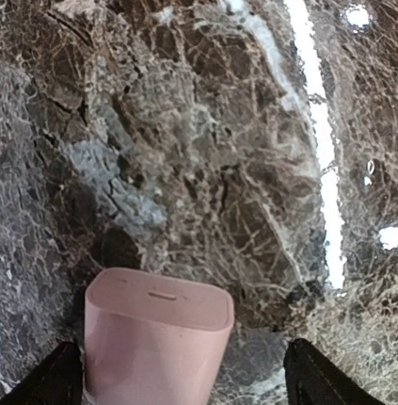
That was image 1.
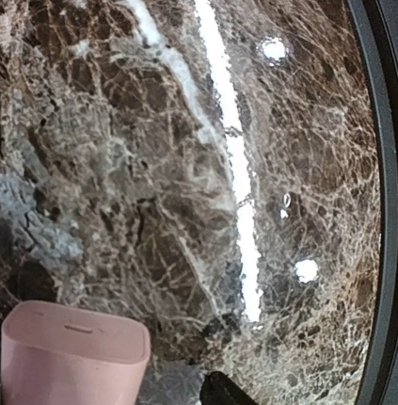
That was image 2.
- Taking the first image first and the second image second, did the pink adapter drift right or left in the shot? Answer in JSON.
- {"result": "left"}
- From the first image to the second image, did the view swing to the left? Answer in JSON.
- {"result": "no"}
